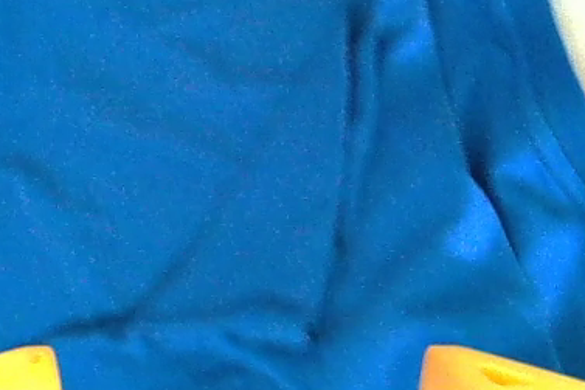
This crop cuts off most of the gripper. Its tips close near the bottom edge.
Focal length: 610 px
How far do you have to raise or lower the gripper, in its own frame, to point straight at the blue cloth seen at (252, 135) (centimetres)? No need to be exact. Down 5 cm.
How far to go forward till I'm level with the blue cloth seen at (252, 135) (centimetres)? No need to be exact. About 20 cm.
